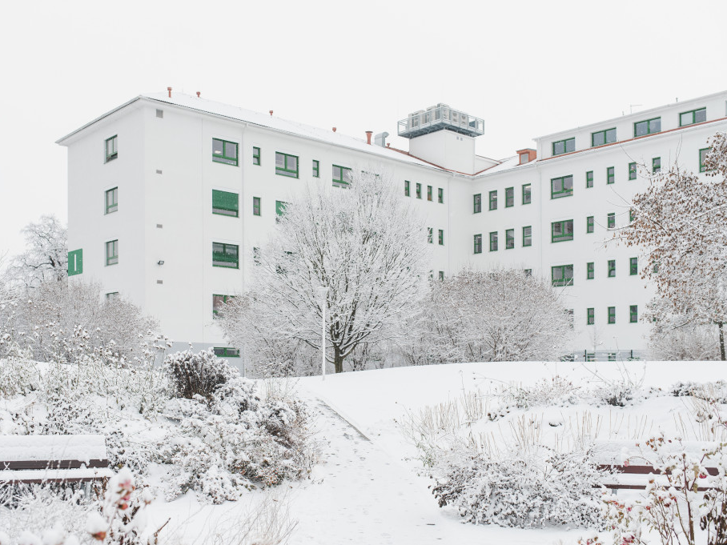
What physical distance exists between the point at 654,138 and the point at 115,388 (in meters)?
36.1

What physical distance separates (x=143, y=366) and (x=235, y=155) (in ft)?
84.5

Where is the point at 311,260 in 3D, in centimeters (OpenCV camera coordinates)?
(-186, -43, 2758)

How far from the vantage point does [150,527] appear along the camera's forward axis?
7526 millimetres

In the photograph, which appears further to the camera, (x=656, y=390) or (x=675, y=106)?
(x=675, y=106)

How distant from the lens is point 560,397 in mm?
14097

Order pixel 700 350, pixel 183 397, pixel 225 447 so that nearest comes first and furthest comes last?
pixel 225 447 < pixel 183 397 < pixel 700 350

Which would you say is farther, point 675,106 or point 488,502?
point 675,106

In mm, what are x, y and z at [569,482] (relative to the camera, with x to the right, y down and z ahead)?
(2328, 2370, 8730)

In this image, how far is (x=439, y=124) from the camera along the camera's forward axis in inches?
2034

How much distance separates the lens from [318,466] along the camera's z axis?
11.6 metres

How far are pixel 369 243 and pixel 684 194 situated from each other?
11988 mm

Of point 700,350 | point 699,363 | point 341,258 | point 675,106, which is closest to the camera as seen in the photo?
point 699,363

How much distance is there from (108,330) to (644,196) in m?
19.3

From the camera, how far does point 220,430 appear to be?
35.6ft

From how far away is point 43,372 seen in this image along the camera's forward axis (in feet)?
45.5

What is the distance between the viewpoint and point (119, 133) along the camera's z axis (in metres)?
37.1

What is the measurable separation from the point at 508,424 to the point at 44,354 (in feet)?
66.6

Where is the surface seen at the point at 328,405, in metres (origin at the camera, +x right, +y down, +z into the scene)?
(-0.77, 2.95, 17.07)

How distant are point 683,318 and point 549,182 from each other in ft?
55.2

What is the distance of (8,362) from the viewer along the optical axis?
42.6 ft

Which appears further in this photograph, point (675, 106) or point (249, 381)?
point (675, 106)

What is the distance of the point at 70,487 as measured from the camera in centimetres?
815
